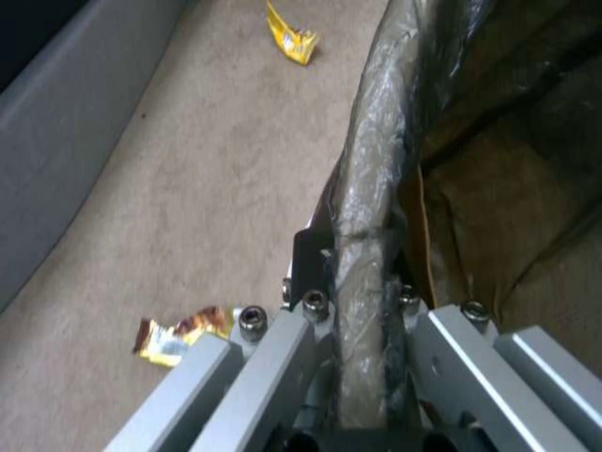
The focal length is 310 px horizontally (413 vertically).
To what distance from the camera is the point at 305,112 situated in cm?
66.8

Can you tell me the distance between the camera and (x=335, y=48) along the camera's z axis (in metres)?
0.76

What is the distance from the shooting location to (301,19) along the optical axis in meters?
0.85

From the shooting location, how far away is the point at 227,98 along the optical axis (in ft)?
2.42

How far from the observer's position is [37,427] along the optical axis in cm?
45.8

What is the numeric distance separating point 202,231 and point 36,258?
0.32m

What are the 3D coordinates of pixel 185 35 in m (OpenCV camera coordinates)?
(-0.340, -0.435, 0.910)

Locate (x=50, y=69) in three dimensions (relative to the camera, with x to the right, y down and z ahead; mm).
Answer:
(-436, -213, 537)

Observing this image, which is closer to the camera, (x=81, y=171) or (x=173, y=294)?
(x=173, y=294)

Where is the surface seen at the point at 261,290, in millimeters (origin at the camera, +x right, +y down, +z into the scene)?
(-63, 69, 497)

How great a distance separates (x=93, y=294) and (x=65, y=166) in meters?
0.20

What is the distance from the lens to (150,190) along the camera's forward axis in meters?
0.64

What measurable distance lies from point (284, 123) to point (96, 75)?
39.4cm

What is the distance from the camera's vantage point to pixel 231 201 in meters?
0.59

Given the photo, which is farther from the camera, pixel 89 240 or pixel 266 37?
pixel 266 37

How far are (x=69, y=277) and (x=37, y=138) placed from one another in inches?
7.50

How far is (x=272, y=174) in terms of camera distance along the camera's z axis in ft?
1.98

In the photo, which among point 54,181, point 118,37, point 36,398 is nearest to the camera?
point 36,398

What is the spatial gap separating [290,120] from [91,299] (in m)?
0.45

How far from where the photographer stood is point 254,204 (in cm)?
57.7

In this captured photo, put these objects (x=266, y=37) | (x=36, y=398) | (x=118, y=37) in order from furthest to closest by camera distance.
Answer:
(x=266, y=37) → (x=118, y=37) → (x=36, y=398)

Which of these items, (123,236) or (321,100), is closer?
(123,236)

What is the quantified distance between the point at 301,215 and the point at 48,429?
0.45 metres
